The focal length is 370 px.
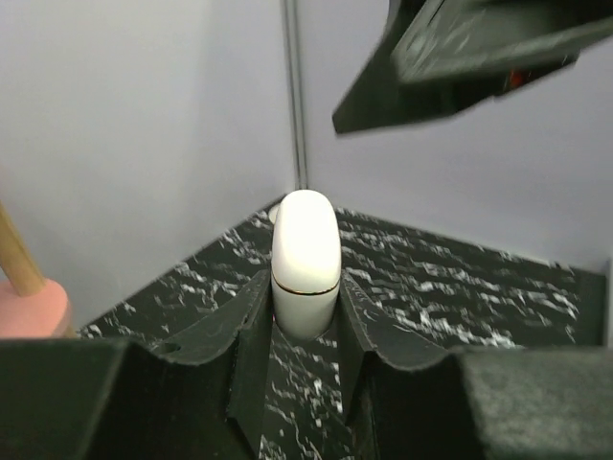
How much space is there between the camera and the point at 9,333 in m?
0.380

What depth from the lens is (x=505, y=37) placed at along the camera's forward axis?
5.26 inches

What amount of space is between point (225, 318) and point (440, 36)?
0.117 m

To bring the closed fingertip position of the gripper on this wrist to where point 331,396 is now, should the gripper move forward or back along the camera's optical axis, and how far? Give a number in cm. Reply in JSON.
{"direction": "forward", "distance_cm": 36.3}

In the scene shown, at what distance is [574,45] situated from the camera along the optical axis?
130 millimetres

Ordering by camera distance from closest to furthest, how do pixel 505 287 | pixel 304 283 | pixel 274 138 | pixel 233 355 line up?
pixel 233 355, pixel 304 283, pixel 505 287, pixel 274 138

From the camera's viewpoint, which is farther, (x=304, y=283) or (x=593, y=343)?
(x=593, y=343)

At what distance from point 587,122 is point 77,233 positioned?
885mm

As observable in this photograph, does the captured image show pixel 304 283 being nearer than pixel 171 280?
Yes

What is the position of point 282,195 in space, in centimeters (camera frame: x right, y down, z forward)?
(-7.2, -10.5, 104.4)

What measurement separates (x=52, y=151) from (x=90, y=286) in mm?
237

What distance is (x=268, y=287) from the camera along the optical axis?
0.125m

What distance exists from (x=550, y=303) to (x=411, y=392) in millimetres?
718

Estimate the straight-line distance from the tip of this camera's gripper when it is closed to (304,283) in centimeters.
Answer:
3.7

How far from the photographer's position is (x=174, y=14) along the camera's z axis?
636 millimetres

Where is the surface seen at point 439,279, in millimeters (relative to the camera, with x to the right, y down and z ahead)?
(248, 86, 703)

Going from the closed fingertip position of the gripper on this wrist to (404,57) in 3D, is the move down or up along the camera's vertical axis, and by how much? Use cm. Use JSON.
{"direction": "up", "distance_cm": 7.9}

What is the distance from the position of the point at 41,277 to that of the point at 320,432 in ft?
1.280

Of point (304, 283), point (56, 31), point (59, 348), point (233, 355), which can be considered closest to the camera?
point (59, 348)

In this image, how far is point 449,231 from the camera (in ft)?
2.748

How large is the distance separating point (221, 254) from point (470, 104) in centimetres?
68.1

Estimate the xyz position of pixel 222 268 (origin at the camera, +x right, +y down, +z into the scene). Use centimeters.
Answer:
(-17.6, 7.3, 77.3)

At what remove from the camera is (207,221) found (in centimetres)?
83.7

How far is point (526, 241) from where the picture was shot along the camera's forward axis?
2.598 feet

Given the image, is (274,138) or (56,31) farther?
(274,138)

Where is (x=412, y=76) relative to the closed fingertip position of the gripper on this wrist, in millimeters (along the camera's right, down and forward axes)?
(38, -73, -22)

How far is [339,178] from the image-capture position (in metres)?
1.001
